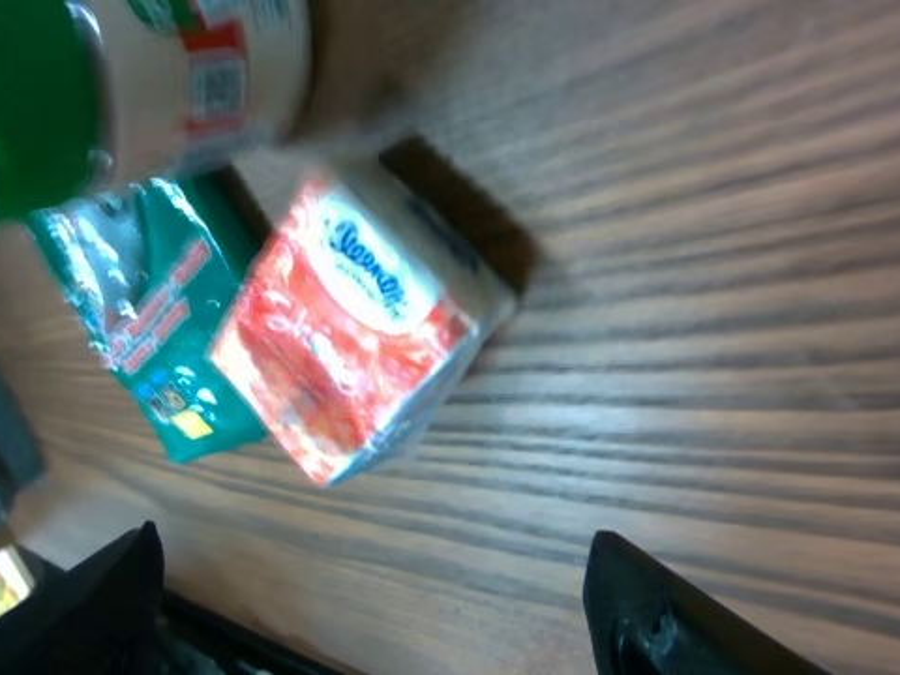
For the fingertips to meet the round container at pixel (30, 102), what sideways, vertical and forward/back shift is required? Reply in plain English. -> The three-part move needed to put the fingertips on the round container at pixel (30, 102) is 6.0 centimeters to the left, 6.4 centimeters up and 4.0 centimeters forward.
